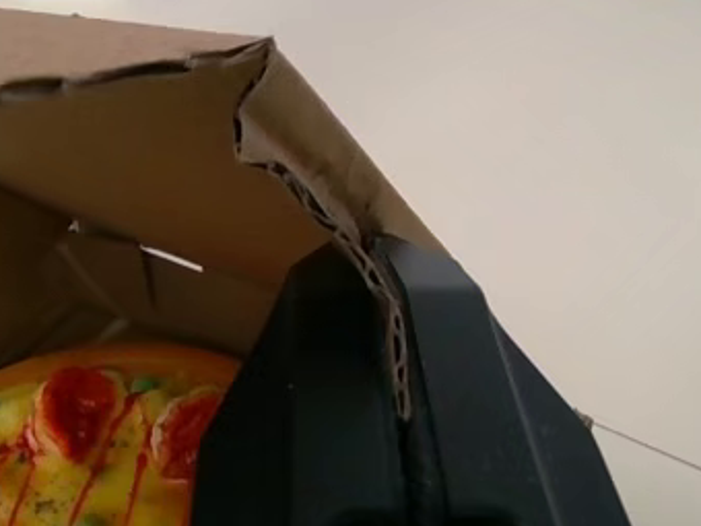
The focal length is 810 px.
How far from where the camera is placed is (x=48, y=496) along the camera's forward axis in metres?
0.227

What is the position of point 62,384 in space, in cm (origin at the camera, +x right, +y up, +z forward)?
(-8.8, -3.7, 24.5)

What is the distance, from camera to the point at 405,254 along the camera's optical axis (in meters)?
0.079

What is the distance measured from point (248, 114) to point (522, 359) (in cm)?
3.2

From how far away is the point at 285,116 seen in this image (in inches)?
2.77

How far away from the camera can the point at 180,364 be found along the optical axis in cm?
25.7

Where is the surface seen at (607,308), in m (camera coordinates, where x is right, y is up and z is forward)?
(0.101, -0.017, 0.330)

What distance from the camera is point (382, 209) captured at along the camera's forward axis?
87mm

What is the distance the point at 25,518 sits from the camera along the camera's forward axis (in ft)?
0.731

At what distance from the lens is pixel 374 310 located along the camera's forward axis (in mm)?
76

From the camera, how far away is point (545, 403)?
2.78 inches

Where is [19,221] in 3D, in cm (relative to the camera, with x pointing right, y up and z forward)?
(-11.0, 1.4, 25.9)

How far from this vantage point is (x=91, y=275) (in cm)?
28.2
